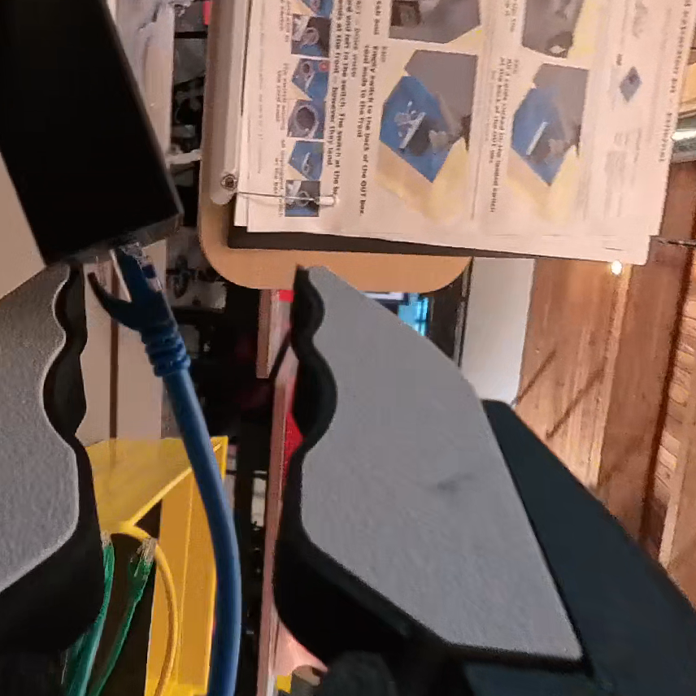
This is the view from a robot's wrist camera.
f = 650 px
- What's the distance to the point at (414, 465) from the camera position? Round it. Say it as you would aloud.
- three inches
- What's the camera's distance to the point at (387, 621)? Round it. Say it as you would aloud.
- three inches
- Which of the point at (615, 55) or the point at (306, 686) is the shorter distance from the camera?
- the point at (615, 55)
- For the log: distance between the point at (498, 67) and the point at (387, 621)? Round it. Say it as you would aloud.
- twenty-two inches
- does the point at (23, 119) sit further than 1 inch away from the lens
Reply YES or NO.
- YES
